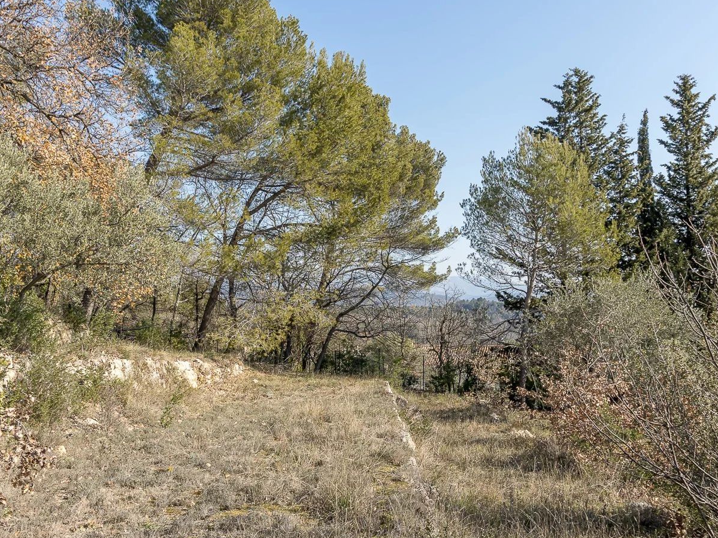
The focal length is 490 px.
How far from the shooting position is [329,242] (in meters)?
15.0

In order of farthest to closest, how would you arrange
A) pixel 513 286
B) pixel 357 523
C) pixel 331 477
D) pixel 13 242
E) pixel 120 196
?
pixel 513 286
pixel 120 196
pixel 13 242
pixel 331 477
pixel 357 523

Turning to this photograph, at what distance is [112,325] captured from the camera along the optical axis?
11109mm

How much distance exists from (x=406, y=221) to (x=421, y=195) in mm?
1110

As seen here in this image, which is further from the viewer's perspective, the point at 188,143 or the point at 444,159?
the point at 444,159

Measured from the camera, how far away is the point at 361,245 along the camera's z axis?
1614 centimetres

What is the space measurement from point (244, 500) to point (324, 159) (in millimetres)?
11000

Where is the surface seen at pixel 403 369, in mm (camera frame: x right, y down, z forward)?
(1918, 4621, 22503)

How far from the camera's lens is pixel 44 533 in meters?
3.82

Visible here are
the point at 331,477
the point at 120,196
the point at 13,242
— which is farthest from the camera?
the point at 120,196

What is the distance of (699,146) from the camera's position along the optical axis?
23.0 metres

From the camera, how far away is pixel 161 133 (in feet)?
39.1

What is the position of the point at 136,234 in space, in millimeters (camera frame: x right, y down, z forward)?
(-4198, -638, 8826)

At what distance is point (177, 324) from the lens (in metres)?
18.2

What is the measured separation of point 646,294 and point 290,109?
11.3 meters

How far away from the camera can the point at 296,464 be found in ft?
20.0

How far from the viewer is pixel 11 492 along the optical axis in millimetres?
4612

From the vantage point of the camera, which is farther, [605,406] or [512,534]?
[605,406]

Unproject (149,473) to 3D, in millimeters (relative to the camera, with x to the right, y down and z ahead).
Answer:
(-2489, 2408, 5532)

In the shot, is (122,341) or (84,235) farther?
(122,341)

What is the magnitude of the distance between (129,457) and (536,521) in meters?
4.91

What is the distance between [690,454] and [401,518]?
2.25 m

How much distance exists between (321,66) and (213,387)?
9735mm
